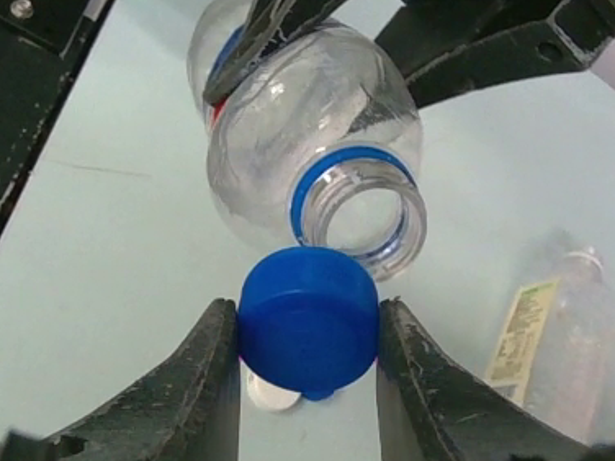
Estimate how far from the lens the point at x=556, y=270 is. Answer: 66.4 centimetres
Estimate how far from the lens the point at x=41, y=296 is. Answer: 44.1 centimetres
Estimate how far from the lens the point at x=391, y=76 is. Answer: 20.6 centimetres
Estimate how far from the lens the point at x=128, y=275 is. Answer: 47.5 centimetres
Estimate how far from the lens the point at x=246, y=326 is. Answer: 13.3 centimetres
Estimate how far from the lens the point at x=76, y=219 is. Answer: 46.7 centimetres
